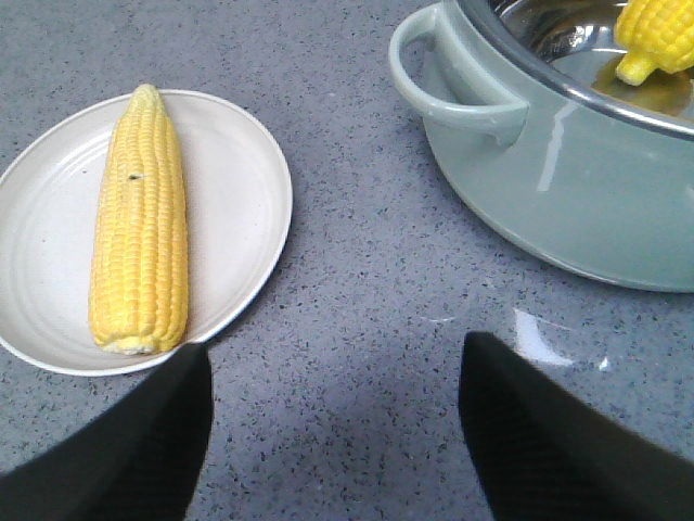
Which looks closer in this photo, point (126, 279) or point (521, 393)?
point (521, 393)

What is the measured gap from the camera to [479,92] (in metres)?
0.229

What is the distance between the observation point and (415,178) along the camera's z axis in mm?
346

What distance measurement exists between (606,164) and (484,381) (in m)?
0.142

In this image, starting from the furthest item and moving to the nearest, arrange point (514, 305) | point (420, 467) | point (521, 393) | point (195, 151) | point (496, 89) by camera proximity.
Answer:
point (195, 151) → point (514, 305) → point (420, 467) → point (496, 89) → point (521, 393)

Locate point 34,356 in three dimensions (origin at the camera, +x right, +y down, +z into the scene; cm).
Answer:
(-15.9, 6.2, 28.9)

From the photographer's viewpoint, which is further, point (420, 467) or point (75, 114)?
point (75, 114)

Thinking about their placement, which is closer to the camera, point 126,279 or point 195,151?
point 126,279

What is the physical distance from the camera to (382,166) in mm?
354

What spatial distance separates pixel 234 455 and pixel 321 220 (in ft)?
0.475

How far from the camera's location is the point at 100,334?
27.4cm

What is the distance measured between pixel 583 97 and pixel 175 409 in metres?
0.179

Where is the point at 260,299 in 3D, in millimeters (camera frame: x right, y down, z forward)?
(-42, 35, 319)

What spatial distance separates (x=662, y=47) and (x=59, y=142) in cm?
37.0

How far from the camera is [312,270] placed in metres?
0.324

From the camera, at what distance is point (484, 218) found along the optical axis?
0.293m

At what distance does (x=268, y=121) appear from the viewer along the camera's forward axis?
38.5cm

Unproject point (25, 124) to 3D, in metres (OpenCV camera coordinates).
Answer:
(-0.232, -0.089, 0.409)

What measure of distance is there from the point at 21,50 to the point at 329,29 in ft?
0.858

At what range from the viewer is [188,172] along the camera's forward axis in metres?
0.357

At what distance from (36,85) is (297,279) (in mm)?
282

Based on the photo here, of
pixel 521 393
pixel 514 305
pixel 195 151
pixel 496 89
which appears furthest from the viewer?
pixel 195 151

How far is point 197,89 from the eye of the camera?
1.337 ft
